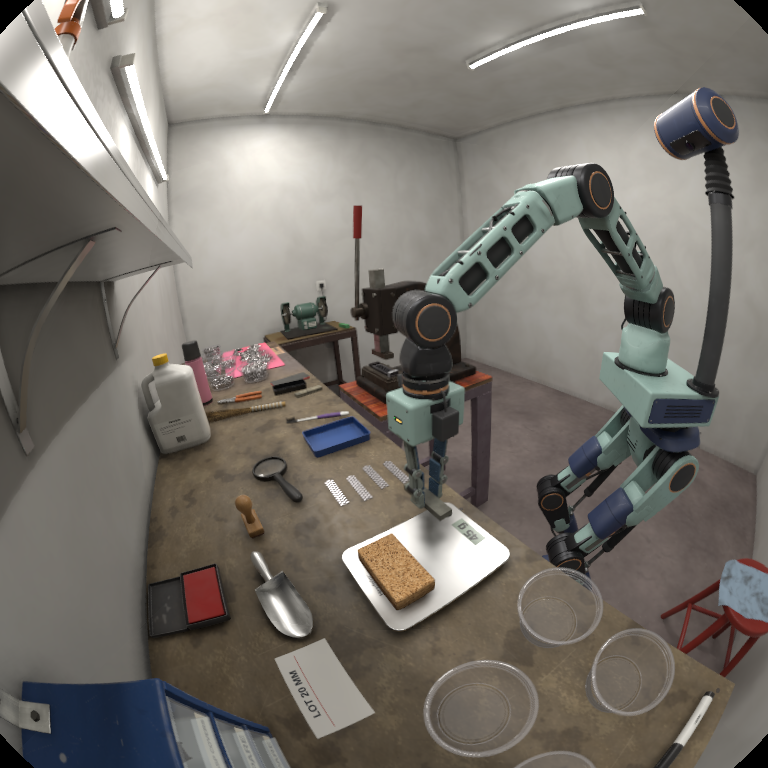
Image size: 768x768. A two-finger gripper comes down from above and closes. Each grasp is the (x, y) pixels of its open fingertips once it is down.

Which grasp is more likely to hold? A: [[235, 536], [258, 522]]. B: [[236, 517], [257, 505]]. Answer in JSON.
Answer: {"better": "B", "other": "misses"}

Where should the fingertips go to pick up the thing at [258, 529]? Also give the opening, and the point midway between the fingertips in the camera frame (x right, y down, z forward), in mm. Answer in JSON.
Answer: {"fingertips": [[234, 515], [258, 505]], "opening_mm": 50, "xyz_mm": [-246, 226, 493]}

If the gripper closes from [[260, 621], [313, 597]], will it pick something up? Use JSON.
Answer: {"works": true}

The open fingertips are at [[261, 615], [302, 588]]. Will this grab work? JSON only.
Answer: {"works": true}

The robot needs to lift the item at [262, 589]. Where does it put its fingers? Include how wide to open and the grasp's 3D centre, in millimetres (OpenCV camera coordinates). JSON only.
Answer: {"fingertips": [[255, 607], [299, 584]], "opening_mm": 78, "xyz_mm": [-156, 313, 370]}

